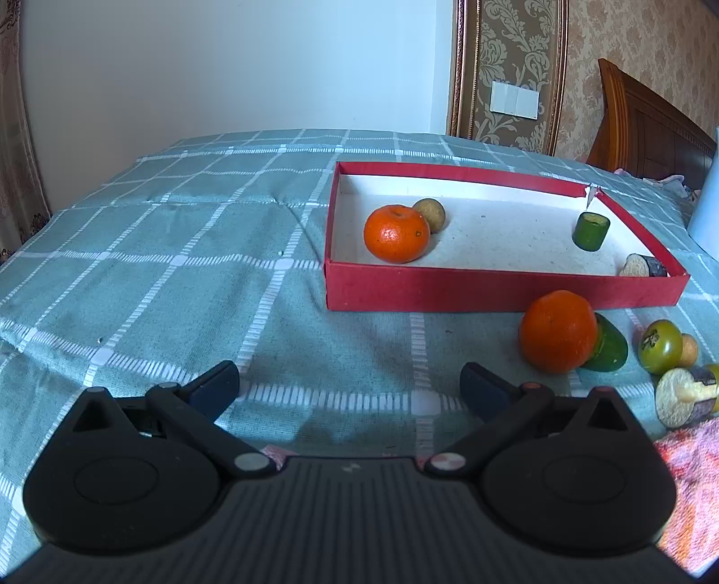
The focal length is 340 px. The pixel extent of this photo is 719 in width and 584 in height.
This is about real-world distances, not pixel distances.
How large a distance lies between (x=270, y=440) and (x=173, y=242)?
0.659 feet

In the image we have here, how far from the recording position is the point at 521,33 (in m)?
0.63

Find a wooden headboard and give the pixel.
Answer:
(647,130)

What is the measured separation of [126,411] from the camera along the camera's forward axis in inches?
3.12

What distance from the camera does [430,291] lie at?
0.18 m

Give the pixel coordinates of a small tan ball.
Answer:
[429, 214]

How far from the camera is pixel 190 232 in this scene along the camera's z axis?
272 millimetres

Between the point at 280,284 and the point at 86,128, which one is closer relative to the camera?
the point at 280,284

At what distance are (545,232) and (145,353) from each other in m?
0.34

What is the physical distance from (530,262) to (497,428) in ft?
0.67

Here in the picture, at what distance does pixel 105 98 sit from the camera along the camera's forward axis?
2.022 feet

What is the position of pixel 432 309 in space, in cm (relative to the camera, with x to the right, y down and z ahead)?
(4.7, 1.5, 18.9)

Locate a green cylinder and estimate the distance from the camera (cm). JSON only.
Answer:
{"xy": [591, 231], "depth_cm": 24.6}

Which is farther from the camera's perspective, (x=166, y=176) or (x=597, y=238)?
(x=166, y=176)

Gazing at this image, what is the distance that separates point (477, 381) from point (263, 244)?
7.48 inches

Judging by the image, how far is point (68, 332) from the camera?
16.4 cm

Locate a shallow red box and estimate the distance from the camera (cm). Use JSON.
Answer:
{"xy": [494, 292], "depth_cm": 17.8}

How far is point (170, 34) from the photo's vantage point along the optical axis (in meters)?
0.58

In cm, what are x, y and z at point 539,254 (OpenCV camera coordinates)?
(15.8, -2.4, 24.8)

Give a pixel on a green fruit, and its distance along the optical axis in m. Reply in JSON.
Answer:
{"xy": [610, 343], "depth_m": 0.140}

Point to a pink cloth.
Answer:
(692,485)

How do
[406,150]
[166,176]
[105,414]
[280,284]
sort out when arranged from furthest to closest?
[406,150] > [166,176] > [280,284] > [105,414]

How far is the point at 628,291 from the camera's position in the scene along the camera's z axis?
17.8 cm
